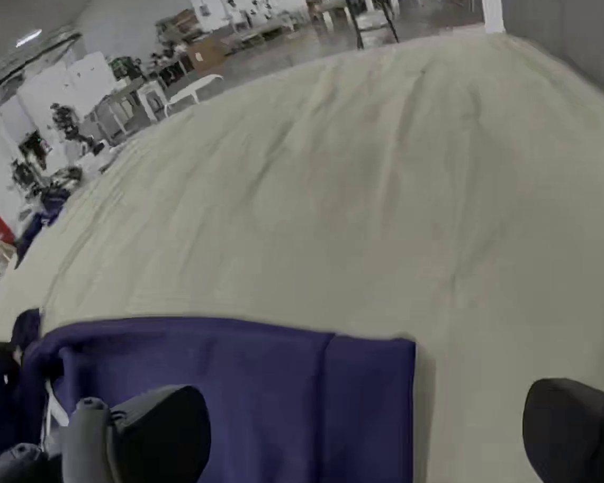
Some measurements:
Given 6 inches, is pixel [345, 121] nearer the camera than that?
no

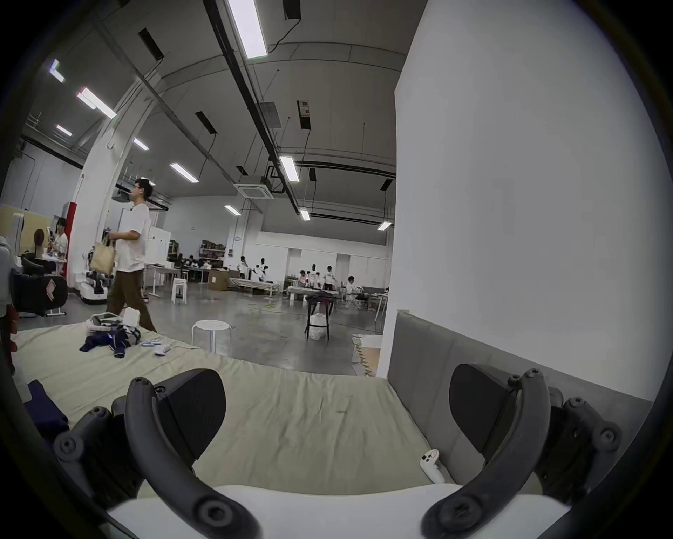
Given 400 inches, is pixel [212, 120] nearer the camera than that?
yes

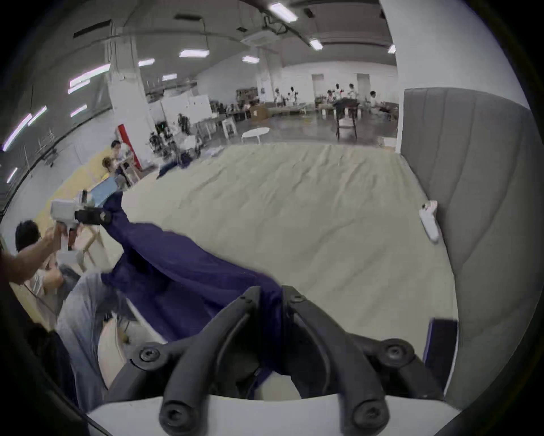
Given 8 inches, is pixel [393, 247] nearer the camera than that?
no

